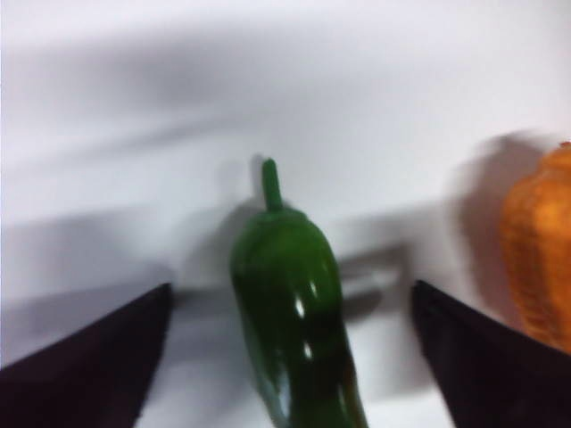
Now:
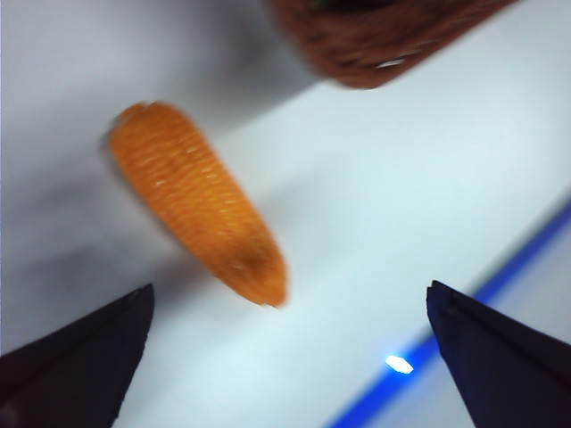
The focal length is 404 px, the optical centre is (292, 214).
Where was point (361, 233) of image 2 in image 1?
out of view
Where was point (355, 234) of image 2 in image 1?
out of view
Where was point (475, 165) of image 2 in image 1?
out of view
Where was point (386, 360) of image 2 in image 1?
out of view
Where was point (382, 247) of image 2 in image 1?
out of view
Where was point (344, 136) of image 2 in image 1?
out of view
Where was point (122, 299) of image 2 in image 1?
on the gripper
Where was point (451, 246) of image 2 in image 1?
out of view
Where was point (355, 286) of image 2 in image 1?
out of view
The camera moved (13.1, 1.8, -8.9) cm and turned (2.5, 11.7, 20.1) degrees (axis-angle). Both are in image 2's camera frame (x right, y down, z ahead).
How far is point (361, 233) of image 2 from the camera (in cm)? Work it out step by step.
In image 1: out of view, so can't triangulate
Depth: about 28.7 cm
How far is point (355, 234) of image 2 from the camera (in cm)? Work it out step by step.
In image 1: out of view, so can't triangulate
Depth: about 28.5 cm
